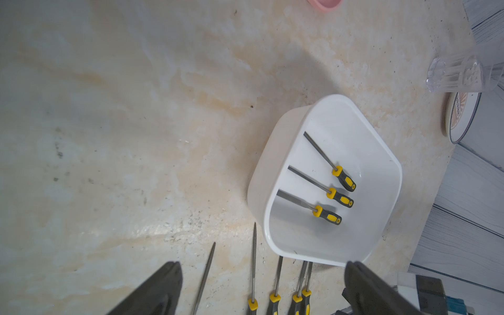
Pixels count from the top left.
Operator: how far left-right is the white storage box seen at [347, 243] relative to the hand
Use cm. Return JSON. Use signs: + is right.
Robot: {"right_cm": 15}
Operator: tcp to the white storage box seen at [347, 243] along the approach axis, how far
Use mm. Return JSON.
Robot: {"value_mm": 146}
